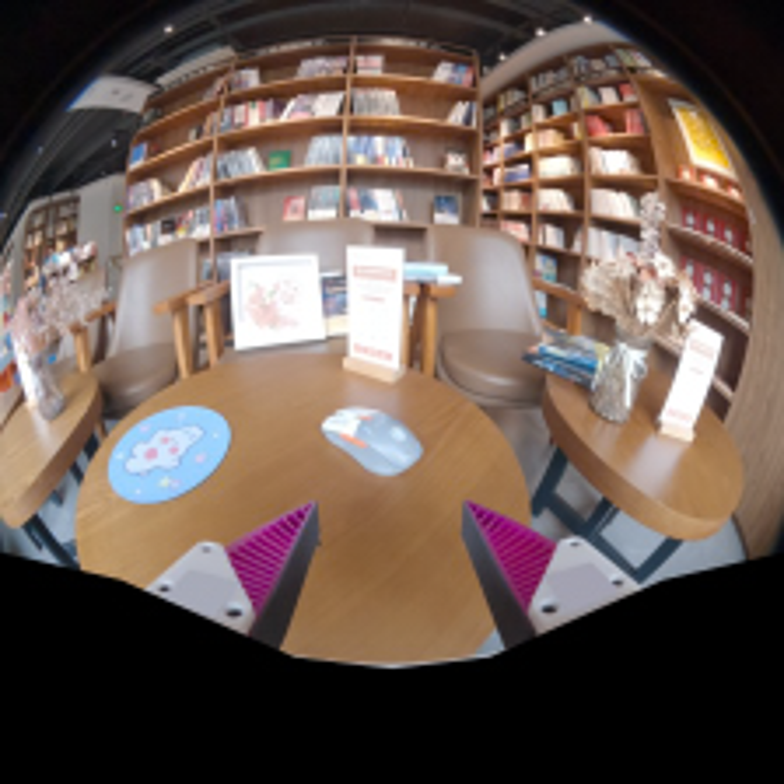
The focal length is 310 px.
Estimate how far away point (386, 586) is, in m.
0.21
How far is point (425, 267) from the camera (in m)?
0.79
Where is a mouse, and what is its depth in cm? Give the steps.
Location: (379, 442)
Endpoints: (357, 457), (387, 418)
Size in the image = √((387 − 357)² + (457 − 418)²) = 49 px
Actual size ≈ 5.5 cm
Distance from the camera = focal length × actual size ÷ size in the image = 310 × 5.5 ÷ 49 = 34.8 cm
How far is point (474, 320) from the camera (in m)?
1.10
